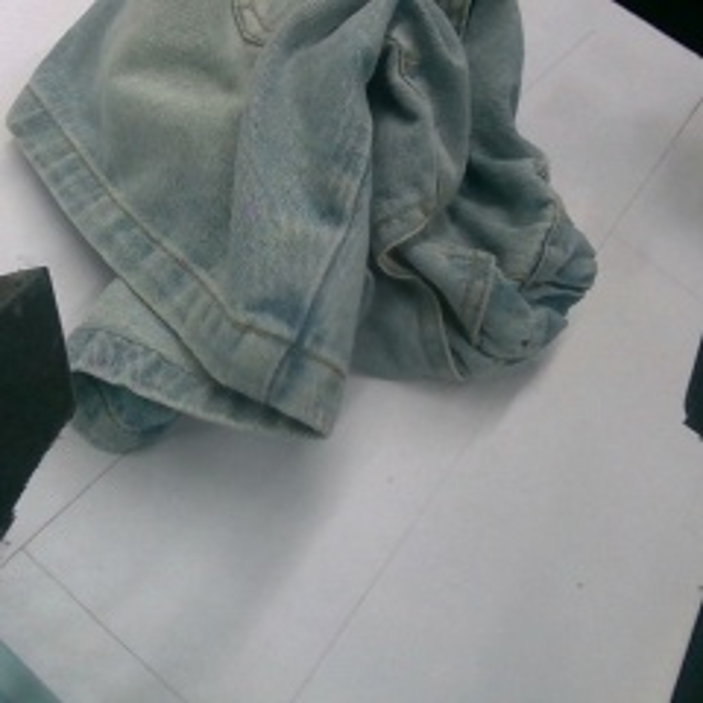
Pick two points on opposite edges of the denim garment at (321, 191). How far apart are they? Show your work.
Real size ~ 16.2 cm
Edges: (91, 244), (528, 145)
Apparent size = sqrt((528 - 91)**2 + (244 - 145)**2) = 448 px
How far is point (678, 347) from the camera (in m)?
0.318
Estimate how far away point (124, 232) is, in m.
0.221
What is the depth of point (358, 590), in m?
0.213
